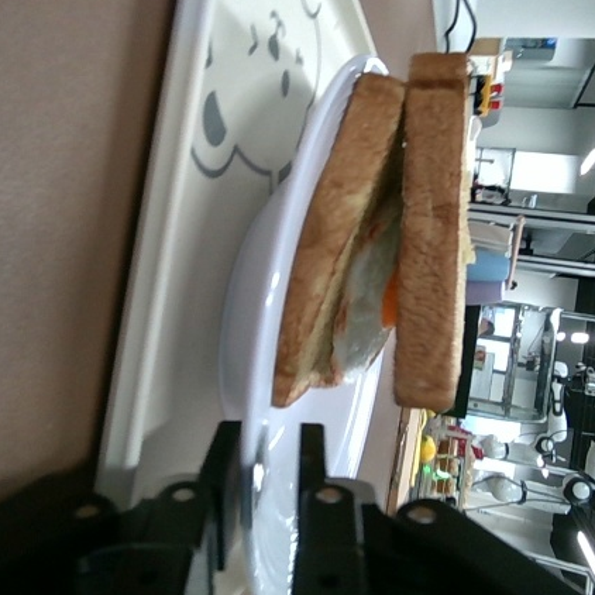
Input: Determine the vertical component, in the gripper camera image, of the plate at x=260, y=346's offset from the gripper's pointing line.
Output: 42 mm up
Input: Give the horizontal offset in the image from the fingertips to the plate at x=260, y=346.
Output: 2 mm left
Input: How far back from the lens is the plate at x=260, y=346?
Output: 148 mm
